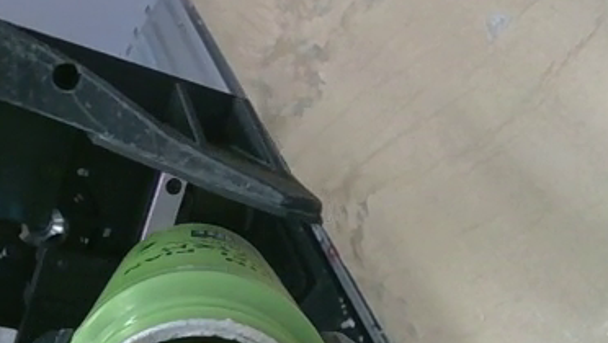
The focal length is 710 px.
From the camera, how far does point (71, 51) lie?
213 mm

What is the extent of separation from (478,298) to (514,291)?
0.076ft

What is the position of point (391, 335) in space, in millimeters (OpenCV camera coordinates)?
(52, 102, 454)

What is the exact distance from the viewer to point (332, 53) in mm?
533

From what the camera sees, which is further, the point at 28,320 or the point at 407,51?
the point at 407,51

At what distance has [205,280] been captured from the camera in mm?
118

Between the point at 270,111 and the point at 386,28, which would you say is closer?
the point at 386,28

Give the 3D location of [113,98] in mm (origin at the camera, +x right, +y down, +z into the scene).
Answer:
(-53, -20, 191)

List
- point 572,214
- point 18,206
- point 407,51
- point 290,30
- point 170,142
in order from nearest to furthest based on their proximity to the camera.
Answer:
point 170,142 → point 18,206 → point 572,214 → point 407,51 → point 290,30

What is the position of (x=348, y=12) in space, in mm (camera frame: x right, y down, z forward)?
(31, -117, 528)

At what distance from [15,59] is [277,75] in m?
0.393

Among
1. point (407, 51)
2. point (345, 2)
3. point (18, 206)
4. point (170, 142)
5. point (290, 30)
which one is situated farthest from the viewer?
point (290, 30)

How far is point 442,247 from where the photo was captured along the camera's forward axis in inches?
17.16

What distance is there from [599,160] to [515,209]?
51mm

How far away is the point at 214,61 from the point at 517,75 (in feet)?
1.003

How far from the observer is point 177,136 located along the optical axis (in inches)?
7.28

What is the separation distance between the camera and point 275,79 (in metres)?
0.582

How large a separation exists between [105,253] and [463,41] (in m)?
0.285

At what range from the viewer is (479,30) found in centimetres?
43.9

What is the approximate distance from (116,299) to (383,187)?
14.53 inches

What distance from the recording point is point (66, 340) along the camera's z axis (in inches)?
4.83

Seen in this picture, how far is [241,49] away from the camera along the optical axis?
0.624m

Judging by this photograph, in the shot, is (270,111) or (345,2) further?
(270,111)
